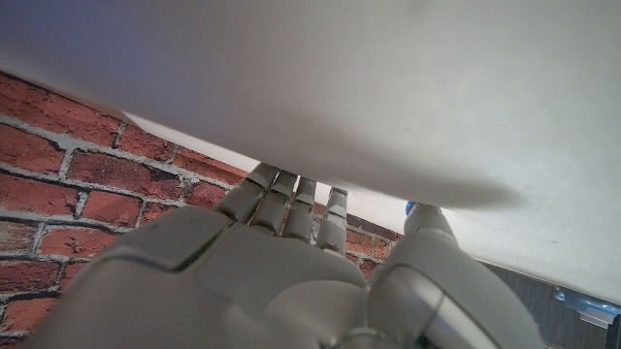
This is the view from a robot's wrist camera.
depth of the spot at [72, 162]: 16.4 inches
